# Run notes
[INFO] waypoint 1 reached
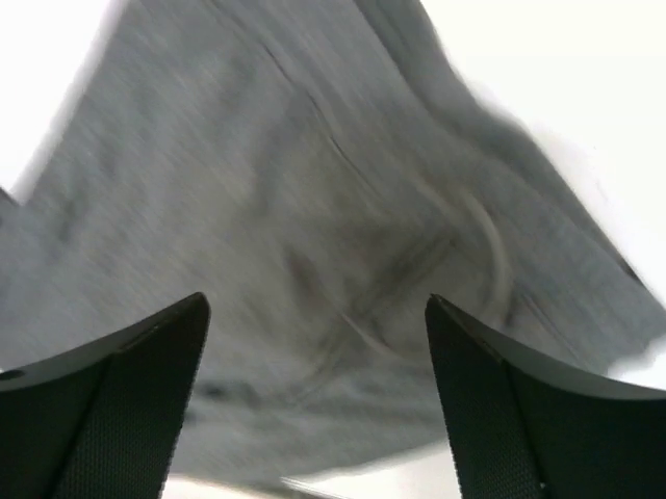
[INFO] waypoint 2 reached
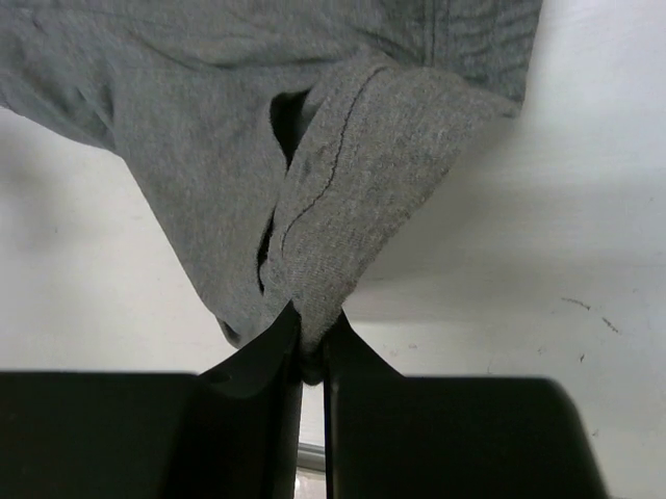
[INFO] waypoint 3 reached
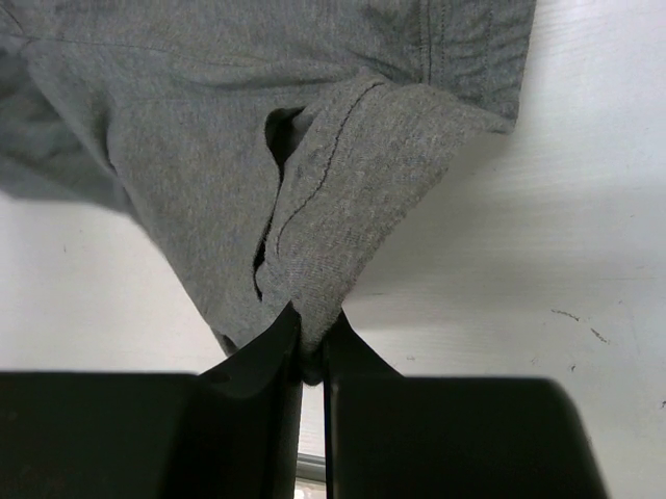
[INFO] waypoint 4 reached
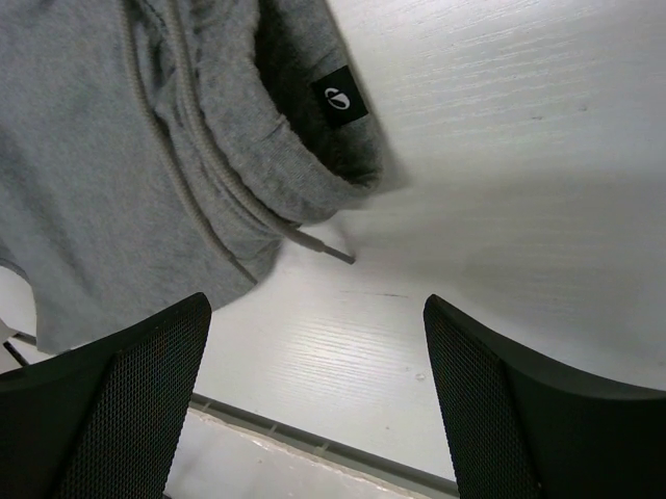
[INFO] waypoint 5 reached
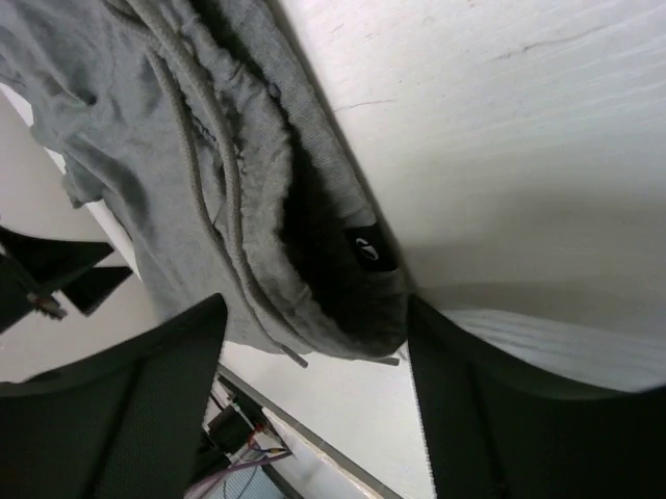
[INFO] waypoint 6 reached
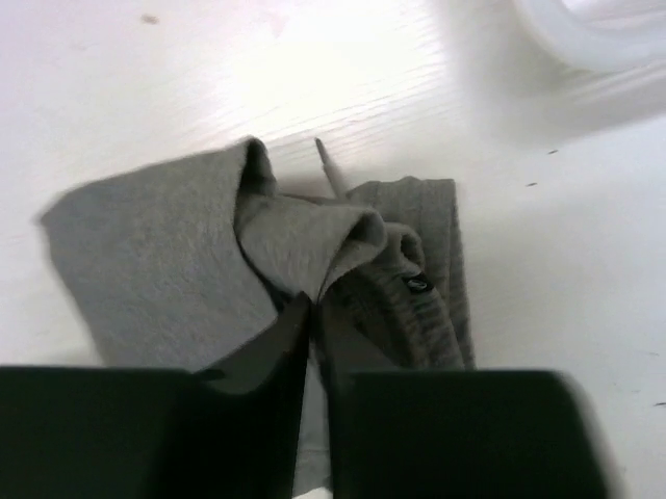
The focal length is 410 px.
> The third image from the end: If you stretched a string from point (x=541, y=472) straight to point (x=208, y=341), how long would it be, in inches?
about 11.5 in
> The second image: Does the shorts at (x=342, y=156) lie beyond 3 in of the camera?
yes
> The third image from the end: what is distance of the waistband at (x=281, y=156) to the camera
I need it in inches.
about 5.2 in
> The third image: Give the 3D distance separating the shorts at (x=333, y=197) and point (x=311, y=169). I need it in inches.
about 0.5 in
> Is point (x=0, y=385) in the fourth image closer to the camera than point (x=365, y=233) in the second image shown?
yes
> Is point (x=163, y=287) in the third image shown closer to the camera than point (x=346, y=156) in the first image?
no
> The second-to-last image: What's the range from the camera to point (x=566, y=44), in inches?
about 2.7 in
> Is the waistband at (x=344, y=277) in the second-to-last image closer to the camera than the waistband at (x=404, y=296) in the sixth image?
yes
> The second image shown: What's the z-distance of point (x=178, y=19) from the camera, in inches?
about 9.2 in
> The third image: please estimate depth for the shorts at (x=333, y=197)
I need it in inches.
about 5.2 in
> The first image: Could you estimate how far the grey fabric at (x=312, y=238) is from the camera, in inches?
about 10.2 in
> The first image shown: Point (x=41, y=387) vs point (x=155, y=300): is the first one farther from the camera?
no
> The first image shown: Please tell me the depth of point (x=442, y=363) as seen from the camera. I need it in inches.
about 5.0 in
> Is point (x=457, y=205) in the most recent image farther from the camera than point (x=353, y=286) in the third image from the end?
yes
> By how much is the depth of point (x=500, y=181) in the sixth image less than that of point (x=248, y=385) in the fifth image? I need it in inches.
11.8 in
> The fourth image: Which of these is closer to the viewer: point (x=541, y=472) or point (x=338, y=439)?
point (x=541, y=472)
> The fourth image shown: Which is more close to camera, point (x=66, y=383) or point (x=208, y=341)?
point (x=66, y=383)
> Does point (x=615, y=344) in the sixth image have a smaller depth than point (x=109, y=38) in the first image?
no
